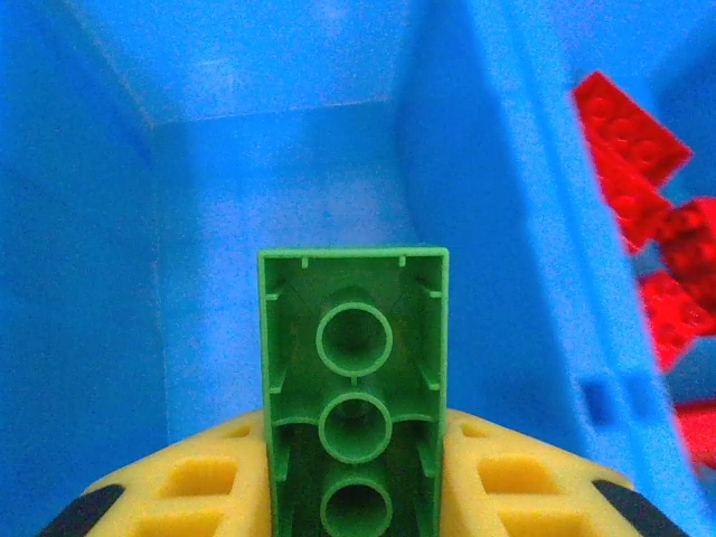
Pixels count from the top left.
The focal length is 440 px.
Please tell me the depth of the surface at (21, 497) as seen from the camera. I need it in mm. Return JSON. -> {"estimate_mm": 105}
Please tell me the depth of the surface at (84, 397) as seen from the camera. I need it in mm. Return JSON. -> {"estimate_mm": 137}
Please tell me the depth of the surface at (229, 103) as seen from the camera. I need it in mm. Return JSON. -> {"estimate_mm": 216}
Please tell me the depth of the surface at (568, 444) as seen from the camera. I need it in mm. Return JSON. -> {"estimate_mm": 101}
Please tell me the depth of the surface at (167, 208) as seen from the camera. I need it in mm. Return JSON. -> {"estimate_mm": 218}
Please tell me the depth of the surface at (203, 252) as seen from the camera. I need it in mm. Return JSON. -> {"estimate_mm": 214}
